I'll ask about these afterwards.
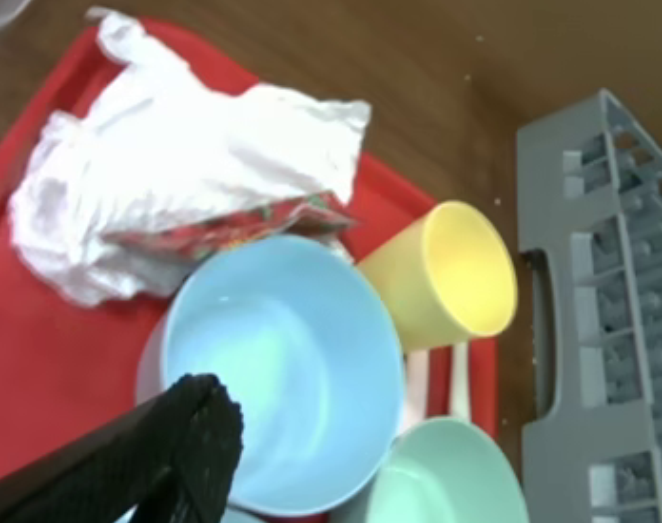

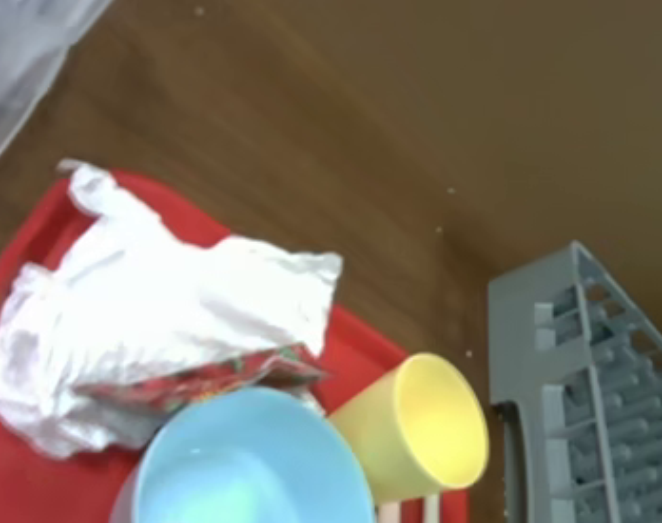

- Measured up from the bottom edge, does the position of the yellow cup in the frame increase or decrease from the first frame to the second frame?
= decrease
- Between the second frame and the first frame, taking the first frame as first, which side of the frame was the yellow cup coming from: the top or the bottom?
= the top
